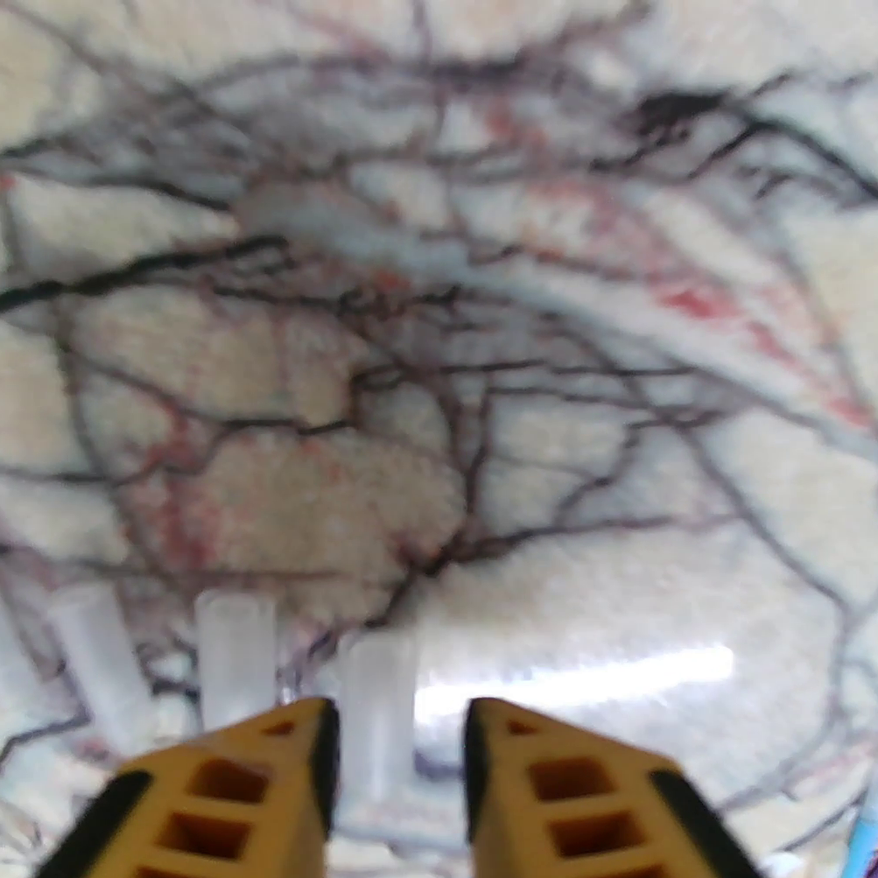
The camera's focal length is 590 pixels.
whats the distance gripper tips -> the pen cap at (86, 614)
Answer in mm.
approx 60 mm
